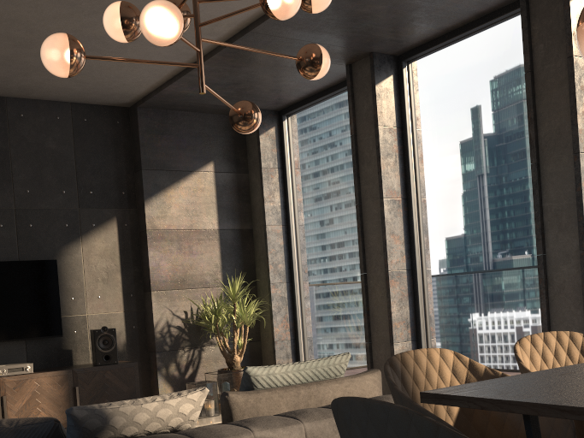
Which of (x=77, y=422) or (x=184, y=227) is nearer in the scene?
(x=77, y=422)

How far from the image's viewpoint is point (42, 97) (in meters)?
7.30

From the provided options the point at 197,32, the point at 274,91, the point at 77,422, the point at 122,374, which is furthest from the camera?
the point at 274,91

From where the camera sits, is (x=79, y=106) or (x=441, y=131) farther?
(x=79, y=106)

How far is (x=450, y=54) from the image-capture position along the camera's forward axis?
606cm

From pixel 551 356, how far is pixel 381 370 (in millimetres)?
3600

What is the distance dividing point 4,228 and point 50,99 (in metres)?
1.30

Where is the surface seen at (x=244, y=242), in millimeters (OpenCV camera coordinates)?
(-507, 255, 8082)

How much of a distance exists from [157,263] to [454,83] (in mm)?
3356

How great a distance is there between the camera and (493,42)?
5.68m

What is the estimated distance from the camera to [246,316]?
7.25 metres

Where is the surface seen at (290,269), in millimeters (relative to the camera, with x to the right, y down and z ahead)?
(-18, 529, 7959)

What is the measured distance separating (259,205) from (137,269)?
1.43m

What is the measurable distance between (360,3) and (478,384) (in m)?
3.87

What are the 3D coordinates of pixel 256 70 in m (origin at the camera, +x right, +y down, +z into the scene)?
(-0.30, -1.26, 6.70)

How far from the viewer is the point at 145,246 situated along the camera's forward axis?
7543 mm

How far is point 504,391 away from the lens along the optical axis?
1816mm

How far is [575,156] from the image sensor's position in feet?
15.4

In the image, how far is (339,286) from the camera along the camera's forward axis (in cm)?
729

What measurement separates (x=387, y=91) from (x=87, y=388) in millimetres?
3670

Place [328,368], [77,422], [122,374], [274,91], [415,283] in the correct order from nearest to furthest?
[77,422] → [328,368] → [415,283] → [122,374] → [274,91]

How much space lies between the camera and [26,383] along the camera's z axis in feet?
21.0

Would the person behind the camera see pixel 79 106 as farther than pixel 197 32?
Yes
